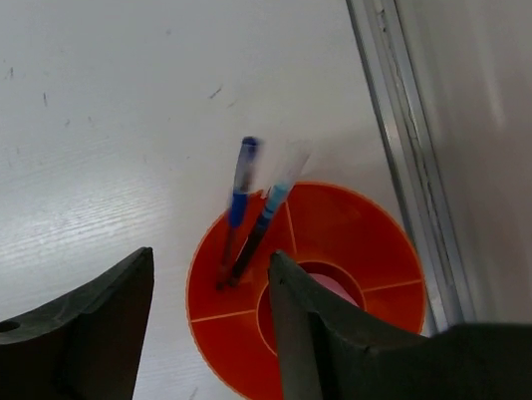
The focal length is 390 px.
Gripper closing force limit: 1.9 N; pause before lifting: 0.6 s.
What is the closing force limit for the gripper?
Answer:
The gripper's closing force limit is 1.9 N.
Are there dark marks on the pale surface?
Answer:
Yes, there are a few small dark marks on it.
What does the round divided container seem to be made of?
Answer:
It seems to be made of plastic.
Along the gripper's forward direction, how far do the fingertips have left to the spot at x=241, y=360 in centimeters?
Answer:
Estimated 1.0cm.
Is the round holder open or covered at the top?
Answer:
Open at the top
